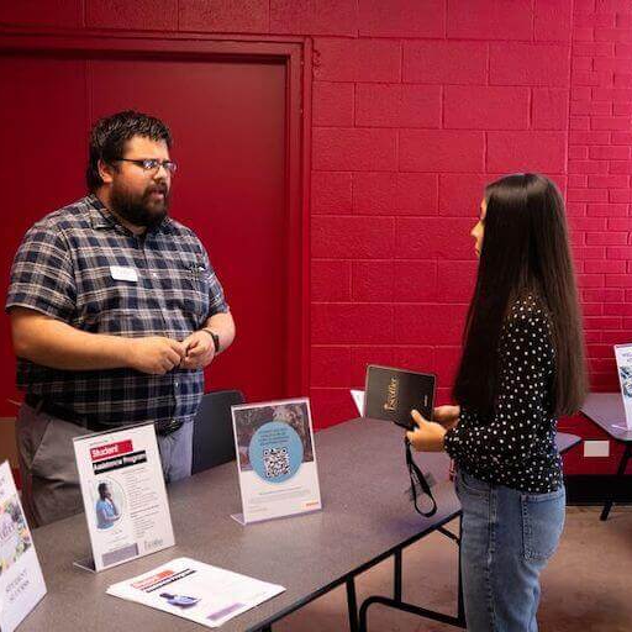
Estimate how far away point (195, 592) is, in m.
1.47
